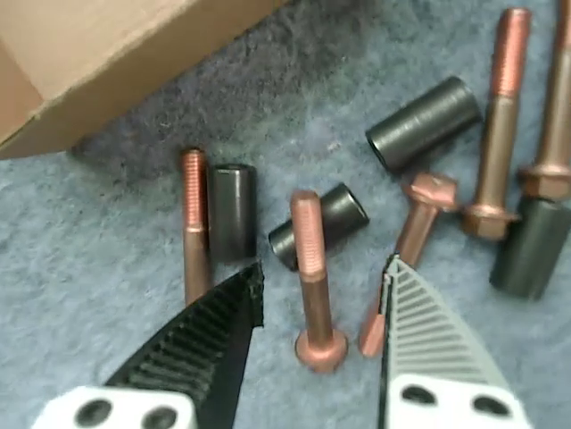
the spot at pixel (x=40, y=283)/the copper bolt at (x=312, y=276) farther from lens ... The spot at pixel (x=40, y=283).
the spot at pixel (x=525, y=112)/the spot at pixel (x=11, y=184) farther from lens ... The spot at pixel (x=11, y=184).
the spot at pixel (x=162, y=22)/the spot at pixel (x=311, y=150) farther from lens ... The spot at pixel (x=311, y=150).
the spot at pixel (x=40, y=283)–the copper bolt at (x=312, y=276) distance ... 119 mm.
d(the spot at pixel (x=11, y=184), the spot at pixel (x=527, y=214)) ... 196 mm.
